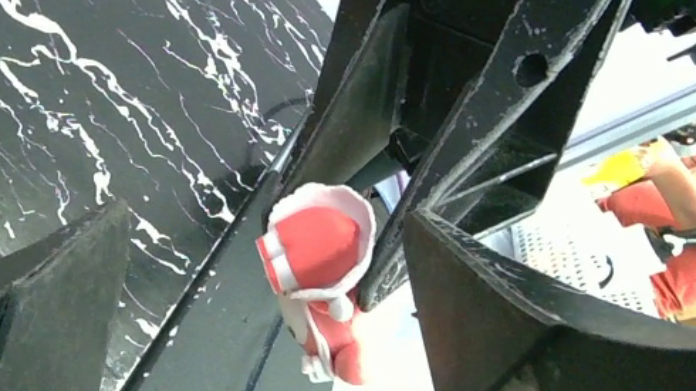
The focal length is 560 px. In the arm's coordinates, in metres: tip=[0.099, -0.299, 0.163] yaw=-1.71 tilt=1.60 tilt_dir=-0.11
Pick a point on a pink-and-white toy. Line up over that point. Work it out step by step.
Pink-and-white toy: pixel (316, 246)
Going straight down, the gripper lands at: (7, 371)
Error right in the image ≈ 0.016 m
Error up in the image ≈ -0.001 m
Image right, in the arm's axes = (cos(yaw), sin(yaw)) = (cos(-1.71), sin(-1.71)) = (-0.139, -0.990)
Image up, in the arm's axes = (-sin(yaw), cos(yaw)) = (0.990, -0.139)
Move = error right · image right + error up · image up = 0.016 · (-0.139, -0.990) + (-0.001) · (0.990, -0.139) = (-0.003, -0.016) m
New position = tip + move = (0.099, -0.299) + (-0.003, -0.016) = (0.096, -0.315) m
Distance to move = √((-0.003)² + (-0.016)²) = 0.016 m
Lined up before the move (within 0.02 m)? 0.016 < 0.02, so yes
